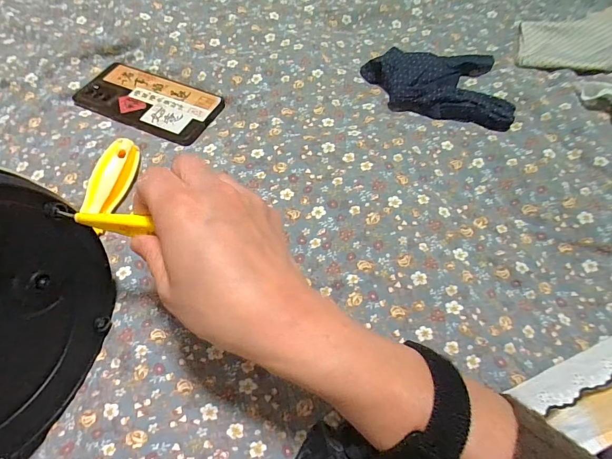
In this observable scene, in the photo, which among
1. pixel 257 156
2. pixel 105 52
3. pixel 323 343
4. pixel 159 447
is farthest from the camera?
pixel 105 52

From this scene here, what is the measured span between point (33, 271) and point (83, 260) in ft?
0.112

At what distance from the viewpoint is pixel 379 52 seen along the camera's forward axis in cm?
45.8

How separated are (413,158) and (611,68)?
0.869ft

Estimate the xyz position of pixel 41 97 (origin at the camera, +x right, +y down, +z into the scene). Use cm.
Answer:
(-30.4, -15.2, 42.1)

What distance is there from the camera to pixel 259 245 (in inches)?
7.89

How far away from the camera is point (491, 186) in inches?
14.16

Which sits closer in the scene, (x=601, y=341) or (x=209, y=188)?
(x=209, y=188)

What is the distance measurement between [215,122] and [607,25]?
0.472 m

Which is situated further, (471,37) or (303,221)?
(471,37)

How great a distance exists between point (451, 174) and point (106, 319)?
0.341 meters

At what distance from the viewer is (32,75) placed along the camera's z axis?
42.9cm

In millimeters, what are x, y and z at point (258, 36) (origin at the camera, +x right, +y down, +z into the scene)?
(-58, -237, 449)

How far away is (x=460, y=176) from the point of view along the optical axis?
14.37 inches

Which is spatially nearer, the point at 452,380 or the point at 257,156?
the point at 452,380

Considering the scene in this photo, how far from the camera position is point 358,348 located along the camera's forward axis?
0.186 metres

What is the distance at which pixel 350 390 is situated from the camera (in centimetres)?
17.8

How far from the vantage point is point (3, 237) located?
21.4 cm

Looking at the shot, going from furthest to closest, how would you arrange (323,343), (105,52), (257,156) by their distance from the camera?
(105,52) → (257,156) → (323,343)

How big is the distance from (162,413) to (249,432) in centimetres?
6.5

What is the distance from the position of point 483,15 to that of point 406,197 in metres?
0.323

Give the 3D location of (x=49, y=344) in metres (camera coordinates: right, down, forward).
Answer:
(-0.180, 0.081, 0.257)

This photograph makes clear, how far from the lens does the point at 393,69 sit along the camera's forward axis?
1.320ft
